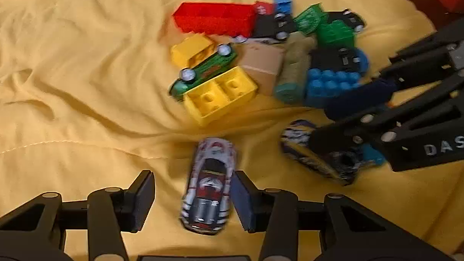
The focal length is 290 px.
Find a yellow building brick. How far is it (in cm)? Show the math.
Position in the image: (219, 95)
Endpoints: (212, 78), (230, 113)
Size in pixels = √((230 − 212)² + (113 − 78)²) = 39 px
Actual size ≈ 3.0 cm
Distance from the camera = focal length × actual size / size in pixels = 290 × 3.0 / 39 = 22.3 cm
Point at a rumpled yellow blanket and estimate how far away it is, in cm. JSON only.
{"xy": [47, 55], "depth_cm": 25.2}
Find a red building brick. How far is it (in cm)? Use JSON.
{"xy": [215, 19], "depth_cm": 23.9}
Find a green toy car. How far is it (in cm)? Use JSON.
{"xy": [204, 71], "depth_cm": 21.4}
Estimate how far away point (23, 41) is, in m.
0.264
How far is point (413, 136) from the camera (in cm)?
9.7
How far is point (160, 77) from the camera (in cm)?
24.1
